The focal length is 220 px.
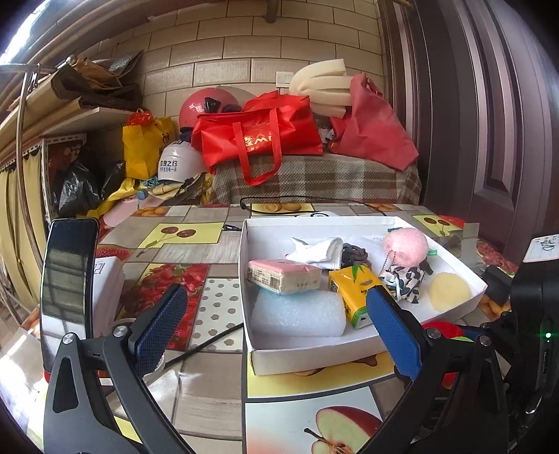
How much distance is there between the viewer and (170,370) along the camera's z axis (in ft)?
0.46

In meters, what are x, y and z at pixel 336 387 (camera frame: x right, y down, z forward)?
(0.048, 0.128, 0.135)

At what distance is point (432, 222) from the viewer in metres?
0.46

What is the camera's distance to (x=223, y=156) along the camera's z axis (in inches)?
23.44

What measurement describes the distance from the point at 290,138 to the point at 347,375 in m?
0.59

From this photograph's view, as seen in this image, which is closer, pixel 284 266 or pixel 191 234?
pixel 284 266

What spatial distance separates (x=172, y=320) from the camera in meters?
0.09

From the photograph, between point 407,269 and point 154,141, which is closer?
point 407,269

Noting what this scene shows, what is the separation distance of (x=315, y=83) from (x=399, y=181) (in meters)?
0.44

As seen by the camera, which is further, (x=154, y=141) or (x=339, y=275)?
(x=154, y=141)

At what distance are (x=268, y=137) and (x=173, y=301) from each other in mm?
573

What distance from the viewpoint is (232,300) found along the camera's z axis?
9.33 inches

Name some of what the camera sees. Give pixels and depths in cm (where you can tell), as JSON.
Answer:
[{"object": "white box", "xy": [307, 353], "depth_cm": 13.4}, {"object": "black cable", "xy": [210, 341]}, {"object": "phone", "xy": [68, 269]}, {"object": "pink tissue pack", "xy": [284, 276], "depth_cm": 19.0}]

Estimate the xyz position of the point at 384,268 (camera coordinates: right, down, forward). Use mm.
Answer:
(147, 53, 264)

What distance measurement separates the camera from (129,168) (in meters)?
0.67

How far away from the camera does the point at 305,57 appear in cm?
76.9

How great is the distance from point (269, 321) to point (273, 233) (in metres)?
0.19

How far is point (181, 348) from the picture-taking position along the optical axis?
16.5 cm
